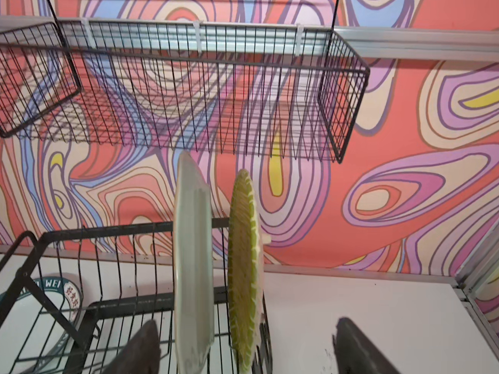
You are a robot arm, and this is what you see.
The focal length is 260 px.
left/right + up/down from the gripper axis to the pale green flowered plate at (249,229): Right by 7 mm; down by 28 mm.
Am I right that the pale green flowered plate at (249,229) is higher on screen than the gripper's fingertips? Yes.
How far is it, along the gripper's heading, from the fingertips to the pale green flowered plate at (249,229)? 99 mm.
